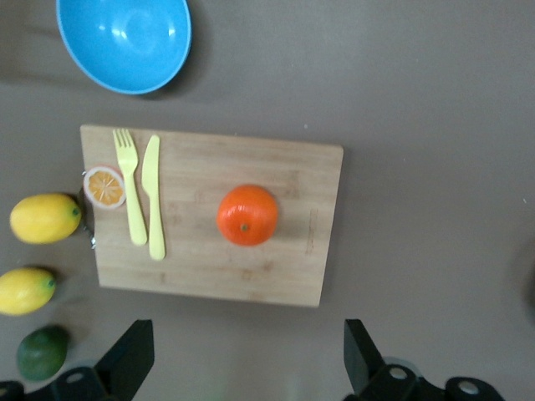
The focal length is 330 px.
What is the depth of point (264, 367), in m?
0.54
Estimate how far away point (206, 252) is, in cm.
45.6
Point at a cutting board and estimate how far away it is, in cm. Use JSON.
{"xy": [281, 271], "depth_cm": 46.1}
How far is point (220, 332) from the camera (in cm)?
51.9
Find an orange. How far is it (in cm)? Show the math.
Location: (247, 213)
Edges: (217, 215), (277, 215)
Size in pixels = 277 - 217 = 60 px
True size ~ 7.3 cm
Depth = focal length * true size / size in pixels = 330 * 7.3 / 60 = 40.1 cm
